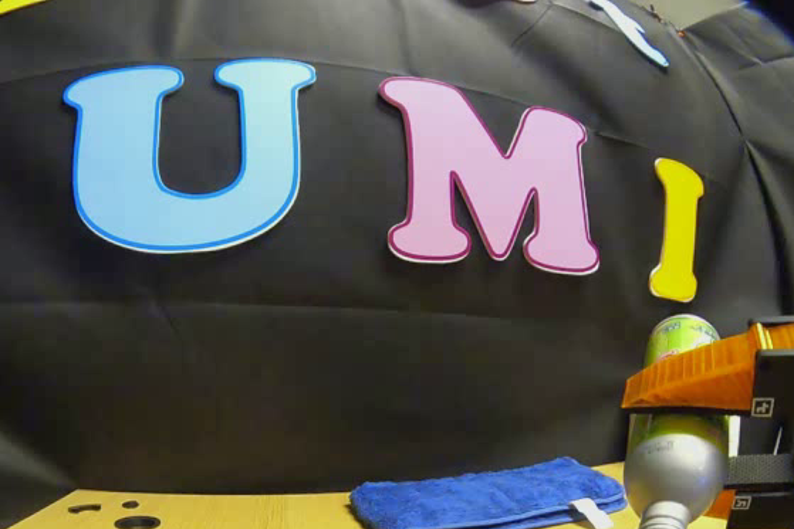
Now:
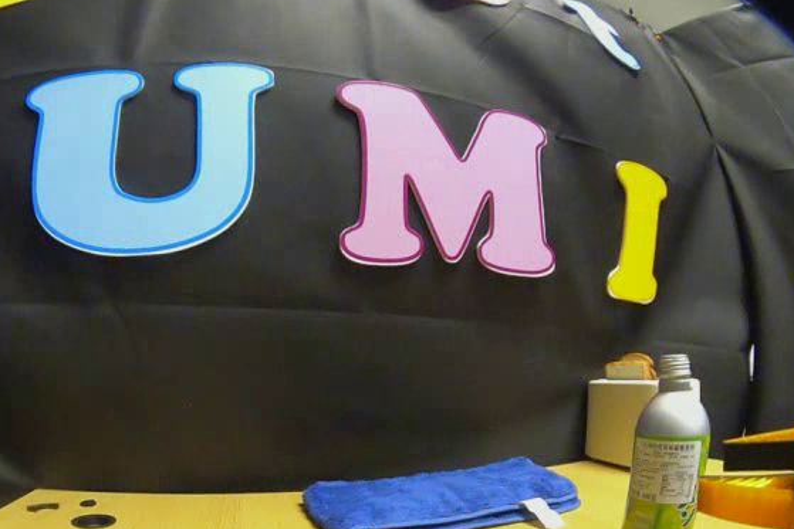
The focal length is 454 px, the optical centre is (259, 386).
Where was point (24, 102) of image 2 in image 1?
[62, 99]
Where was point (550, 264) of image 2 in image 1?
[594, 262]
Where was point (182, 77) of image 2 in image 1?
[223, 72]
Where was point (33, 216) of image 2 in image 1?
[75, 213]
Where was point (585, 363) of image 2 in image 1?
[630, 362]
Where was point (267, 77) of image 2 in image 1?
[309, 72]
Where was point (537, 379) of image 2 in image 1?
[583, 378]
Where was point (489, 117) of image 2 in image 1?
[530, 113]
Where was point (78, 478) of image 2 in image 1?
[121, 479]
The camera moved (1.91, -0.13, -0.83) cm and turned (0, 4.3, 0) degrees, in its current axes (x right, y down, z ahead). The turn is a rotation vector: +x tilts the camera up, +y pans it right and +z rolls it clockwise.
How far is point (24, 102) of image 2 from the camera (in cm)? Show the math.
Match in image 1: (62, 99)
Lens distortion: too large to triangulate
Depth ~ 44.7 cm
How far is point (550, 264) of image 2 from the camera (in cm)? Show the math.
Match in image 1: (594, 262)
Lens distortion: too large to triangulate
Depth ~ 57.6 cm
